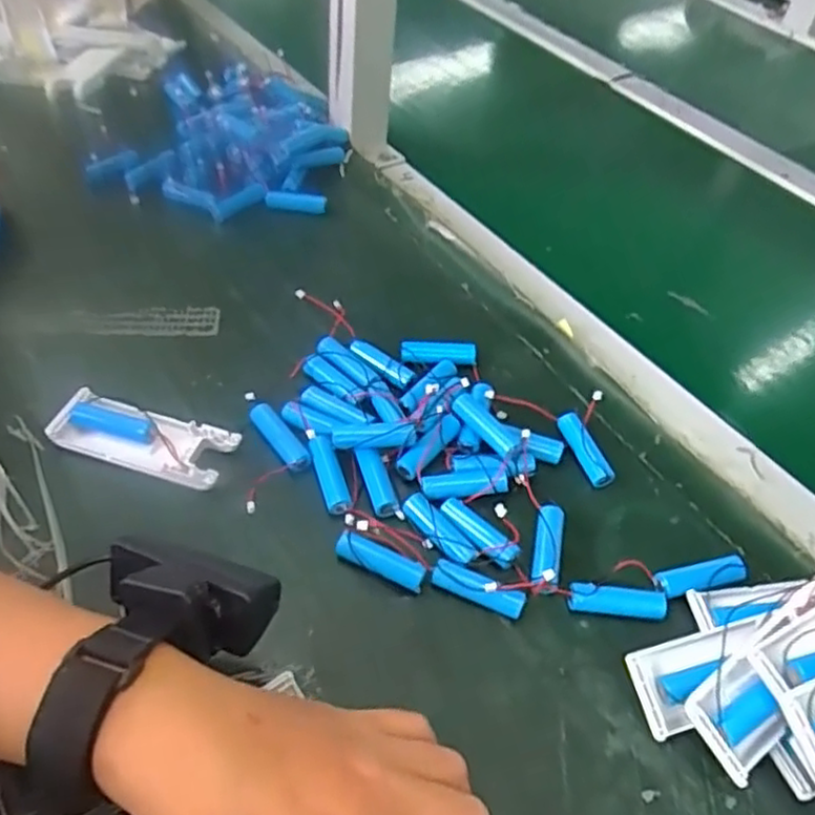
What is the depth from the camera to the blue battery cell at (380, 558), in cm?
38.6
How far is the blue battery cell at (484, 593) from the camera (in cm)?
37.9
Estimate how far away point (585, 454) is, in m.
0.45
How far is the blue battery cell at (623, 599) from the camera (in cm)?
38.4
